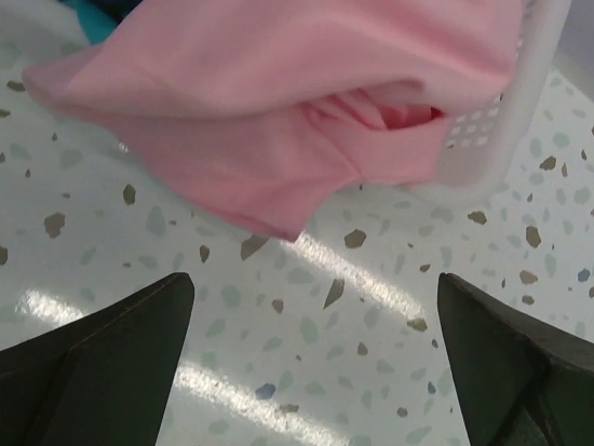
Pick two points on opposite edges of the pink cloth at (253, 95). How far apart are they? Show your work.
Physical size ≈ 20.7 cm
Edge pixels: (32, 95), (495, 95)
Size in the image = 495 − 32 = 463 px
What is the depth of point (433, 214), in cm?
35.7
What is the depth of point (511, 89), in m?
0.263
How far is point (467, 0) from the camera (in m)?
0.191
